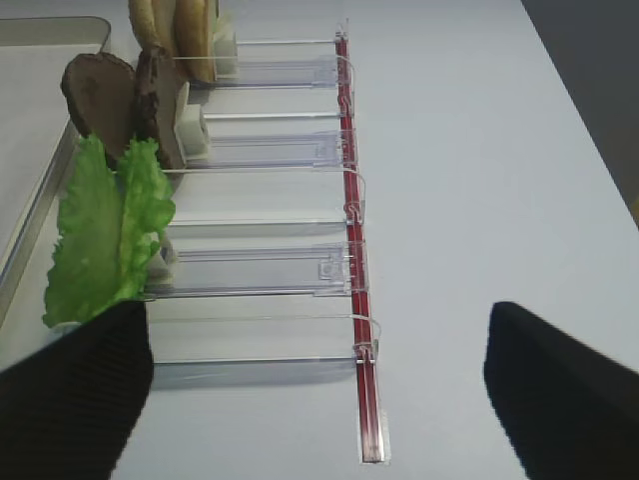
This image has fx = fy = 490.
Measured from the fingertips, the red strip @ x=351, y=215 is 24 cm away.
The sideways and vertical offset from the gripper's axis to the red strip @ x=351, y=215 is 2 cm to the right and 6 cm down.
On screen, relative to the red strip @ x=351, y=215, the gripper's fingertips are lower.
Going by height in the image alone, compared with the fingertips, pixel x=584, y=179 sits higher.
